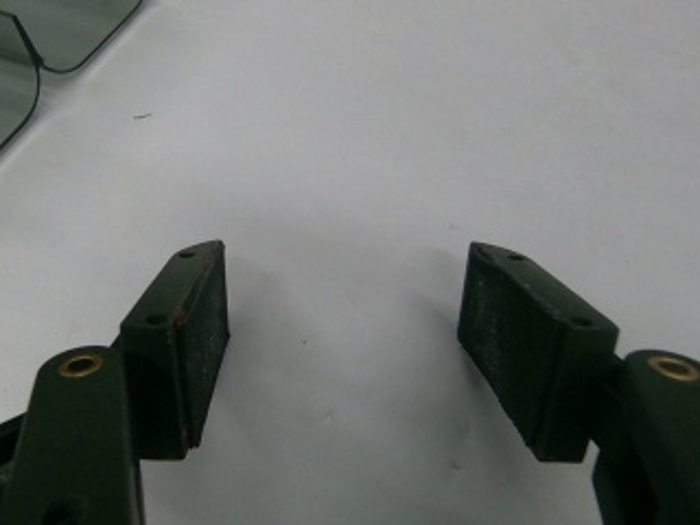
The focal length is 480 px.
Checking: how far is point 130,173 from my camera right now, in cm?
12.5
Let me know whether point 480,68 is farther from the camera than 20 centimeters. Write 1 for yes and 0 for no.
0
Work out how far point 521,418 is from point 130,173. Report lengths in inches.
4.4
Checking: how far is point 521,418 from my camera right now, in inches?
3.0
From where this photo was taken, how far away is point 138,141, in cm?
13.1
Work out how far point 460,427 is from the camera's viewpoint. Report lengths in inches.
4.0
